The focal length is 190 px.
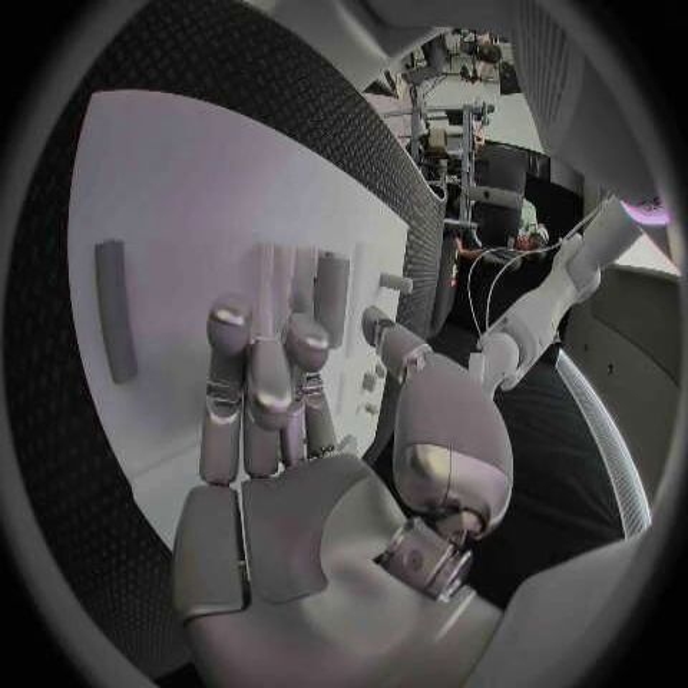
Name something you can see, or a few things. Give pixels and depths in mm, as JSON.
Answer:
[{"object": "bars", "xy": [333, 297], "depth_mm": 142}]

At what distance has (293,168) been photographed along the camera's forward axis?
11.7 centimetres

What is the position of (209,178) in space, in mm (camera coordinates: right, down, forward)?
(-71, -73, 78)

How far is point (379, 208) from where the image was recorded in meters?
0.219

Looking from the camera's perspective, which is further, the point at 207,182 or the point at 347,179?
the point at 347,179

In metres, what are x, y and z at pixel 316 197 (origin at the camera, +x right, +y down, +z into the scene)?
(-0.019, -0.096, 0.140)

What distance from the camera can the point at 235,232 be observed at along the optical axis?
0.326ft

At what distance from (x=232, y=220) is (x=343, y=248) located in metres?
0.110

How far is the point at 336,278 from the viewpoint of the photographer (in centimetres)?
13.9

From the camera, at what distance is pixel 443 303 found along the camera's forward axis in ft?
4.531

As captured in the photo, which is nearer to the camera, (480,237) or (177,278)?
(177,278)

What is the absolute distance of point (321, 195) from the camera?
144 millimetres

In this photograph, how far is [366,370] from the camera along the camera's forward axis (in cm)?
28.7

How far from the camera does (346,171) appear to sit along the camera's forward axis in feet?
0.528

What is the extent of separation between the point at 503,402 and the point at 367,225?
182.9cm

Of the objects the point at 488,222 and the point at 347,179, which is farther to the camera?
the point at 488,222

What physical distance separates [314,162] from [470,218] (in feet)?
4.471

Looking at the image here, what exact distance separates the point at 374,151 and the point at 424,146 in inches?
51.87
